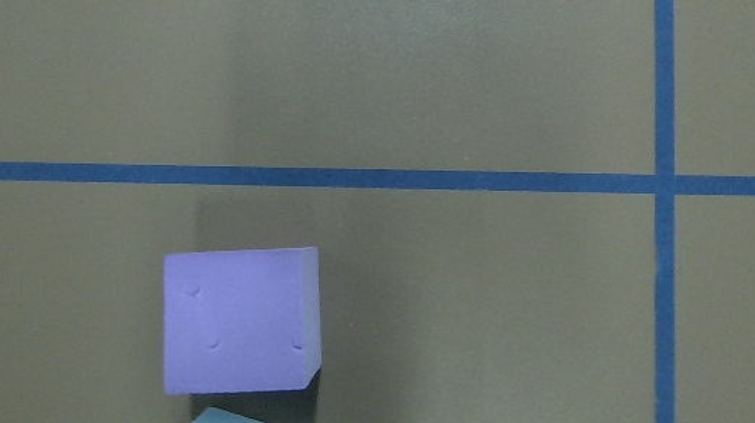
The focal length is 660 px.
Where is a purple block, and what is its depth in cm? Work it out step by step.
Position in the image: (241, 309)
Edges: (239, 251), (244, 390)
Apparent span = sqrt((244 - 239)**2 + (390 - 251)**2) = 139 px
True span ~ 6.0 cm
Distance from the camera = focal length * true span / apparent span = 660 * 6.0 / 139 = 28.5 cm
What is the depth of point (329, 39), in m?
0.363
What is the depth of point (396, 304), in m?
0.348
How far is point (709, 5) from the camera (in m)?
0.357
